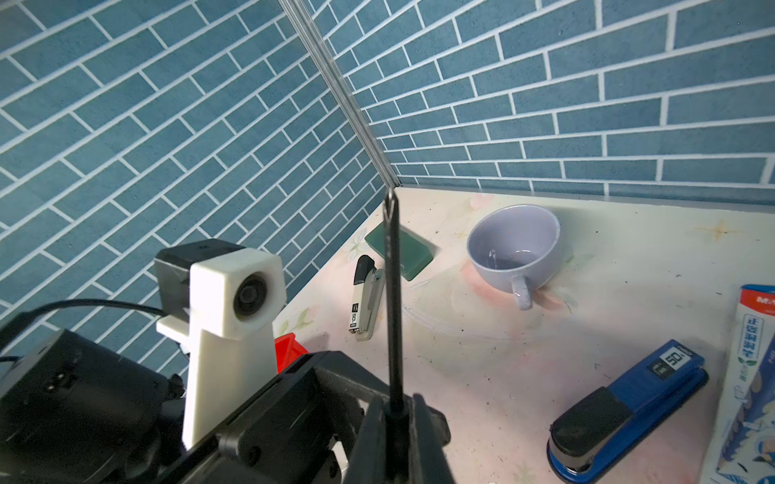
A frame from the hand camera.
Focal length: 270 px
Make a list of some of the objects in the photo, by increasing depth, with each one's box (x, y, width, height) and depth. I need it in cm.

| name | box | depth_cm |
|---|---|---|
| blue stapler | [547, 340, 161, 144] | 21.4 |
| purple mug | [467, 204, 94, 106] | 42.3 |
| white and black stapler | [349, 255, 36, 86] | 52.6 |
| green sponge | [365, 223, 68, 58] | 53.5 |

